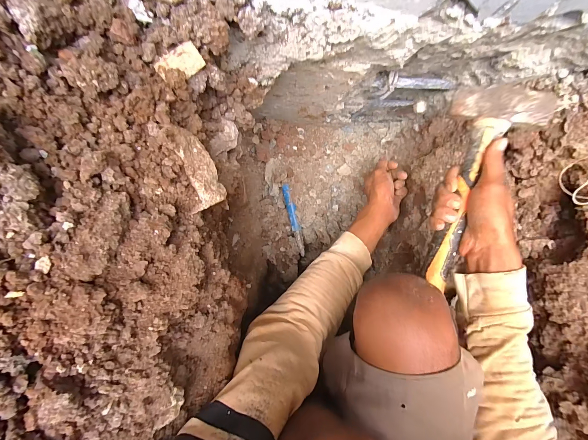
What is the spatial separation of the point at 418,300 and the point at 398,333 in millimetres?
38

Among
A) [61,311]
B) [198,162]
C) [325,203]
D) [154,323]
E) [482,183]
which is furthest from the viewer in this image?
[325,203]

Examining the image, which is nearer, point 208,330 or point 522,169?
point 208,330

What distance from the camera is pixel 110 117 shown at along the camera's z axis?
197 millimetres

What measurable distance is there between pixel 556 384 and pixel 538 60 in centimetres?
39.9

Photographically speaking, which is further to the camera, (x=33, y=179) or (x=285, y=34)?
(x=285, y=34)

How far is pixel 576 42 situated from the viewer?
296 mm

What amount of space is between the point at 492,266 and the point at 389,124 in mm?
373

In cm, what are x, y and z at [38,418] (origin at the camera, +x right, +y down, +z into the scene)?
(-14.4, 11.2, 14.9)

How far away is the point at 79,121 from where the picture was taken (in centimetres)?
18.2

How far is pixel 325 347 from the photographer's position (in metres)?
0.359

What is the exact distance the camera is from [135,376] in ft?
0.610

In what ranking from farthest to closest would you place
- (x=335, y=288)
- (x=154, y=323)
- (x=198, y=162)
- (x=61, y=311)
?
1. (x=335, y=288)
2. (x=198, y=162)
3. (x=154, y=323)
4. (x=61, y=311)

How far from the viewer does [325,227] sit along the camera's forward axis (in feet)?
1.753

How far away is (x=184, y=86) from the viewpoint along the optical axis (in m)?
0.222

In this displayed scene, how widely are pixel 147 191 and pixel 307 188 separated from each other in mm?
357

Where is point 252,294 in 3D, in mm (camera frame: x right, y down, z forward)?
(-66, 119, 420)

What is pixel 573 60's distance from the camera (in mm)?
313

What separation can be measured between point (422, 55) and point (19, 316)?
0.449 m

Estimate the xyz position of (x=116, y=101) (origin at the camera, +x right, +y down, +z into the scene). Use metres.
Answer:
(-0.131, -0.088, 0.195)

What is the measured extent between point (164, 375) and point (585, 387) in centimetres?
45.7

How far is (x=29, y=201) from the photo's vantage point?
15.2 cm

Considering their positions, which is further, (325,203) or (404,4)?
(325,203)
